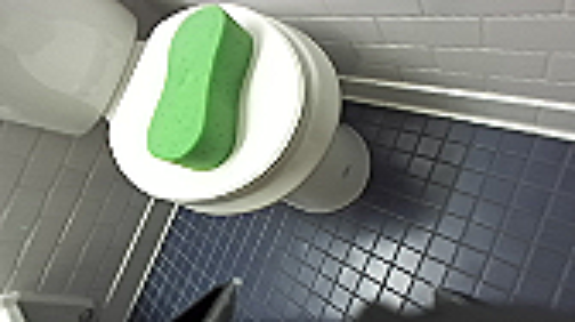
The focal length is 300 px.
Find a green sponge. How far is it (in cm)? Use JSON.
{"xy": [193, 128], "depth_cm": 37.8}
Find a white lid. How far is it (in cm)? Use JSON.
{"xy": [272, 101], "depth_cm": 40.1}
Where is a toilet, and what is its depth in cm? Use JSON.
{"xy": [296, 162], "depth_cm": 40.3}
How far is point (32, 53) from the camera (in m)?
0.588
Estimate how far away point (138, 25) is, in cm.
85.5
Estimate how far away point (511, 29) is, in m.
0.400
